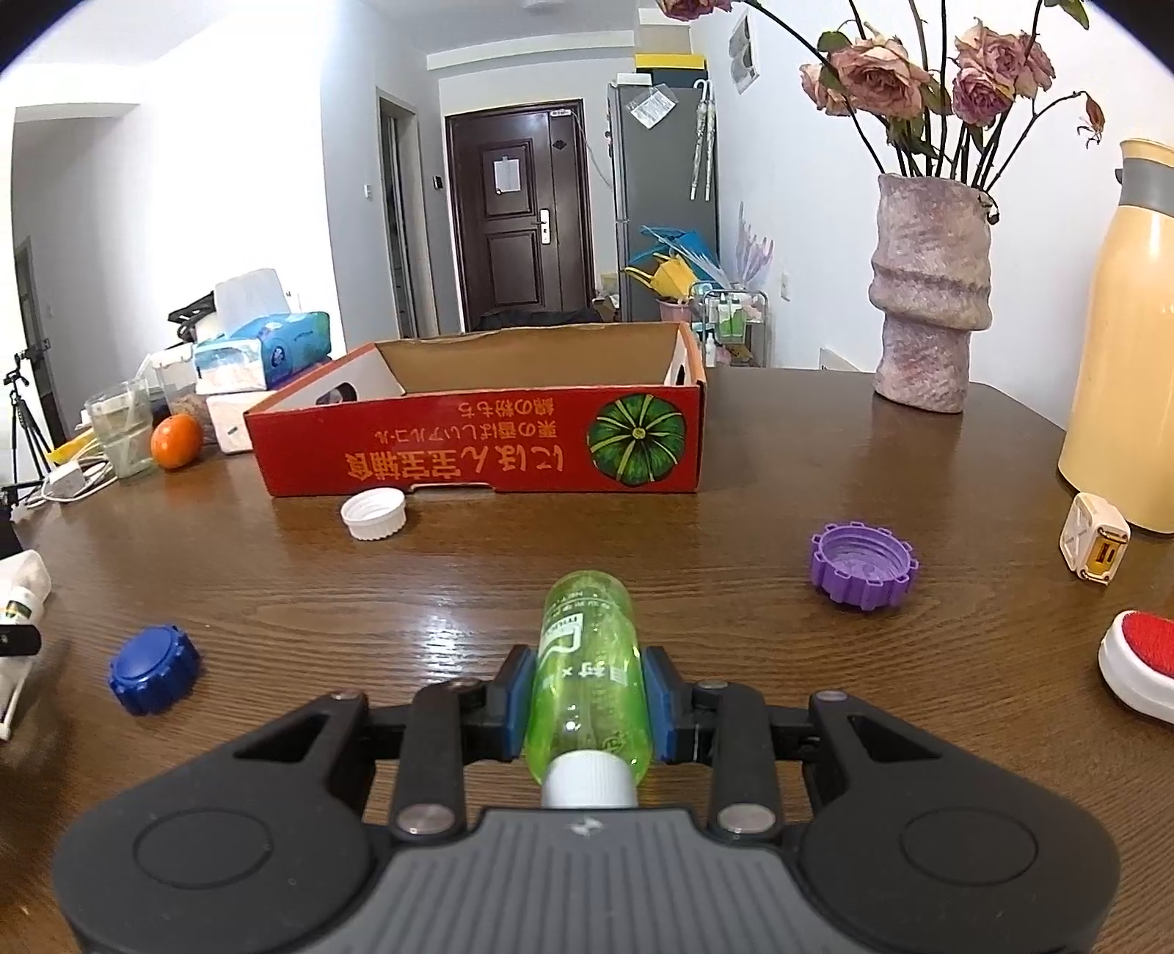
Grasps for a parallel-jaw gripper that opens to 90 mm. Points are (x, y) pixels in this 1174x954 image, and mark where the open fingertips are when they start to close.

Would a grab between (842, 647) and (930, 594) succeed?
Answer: No

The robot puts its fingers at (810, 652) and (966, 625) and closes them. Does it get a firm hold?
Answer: No

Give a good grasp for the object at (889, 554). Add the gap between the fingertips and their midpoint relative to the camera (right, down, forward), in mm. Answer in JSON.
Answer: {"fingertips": [[787, 560], [930, 598]], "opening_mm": 77, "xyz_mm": [131, 24, 244]}

